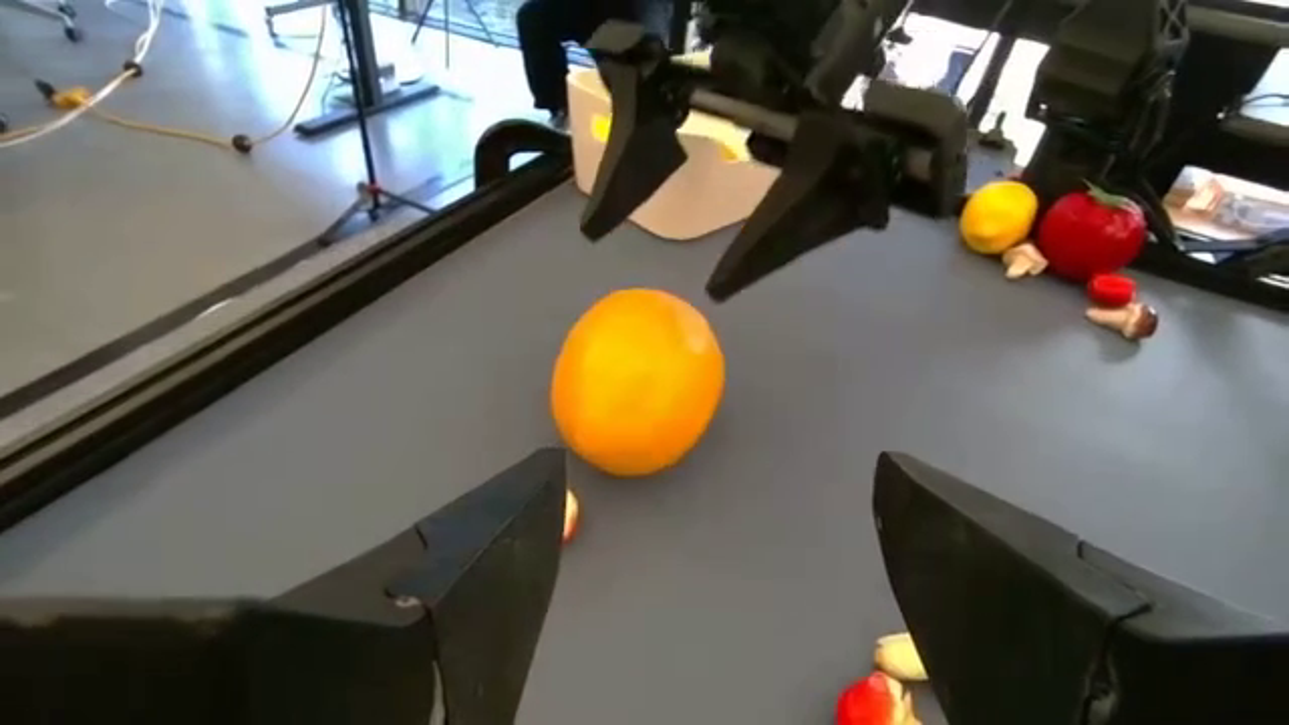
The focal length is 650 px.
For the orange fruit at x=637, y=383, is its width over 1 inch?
yes
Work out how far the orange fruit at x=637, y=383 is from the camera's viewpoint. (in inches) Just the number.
10.1
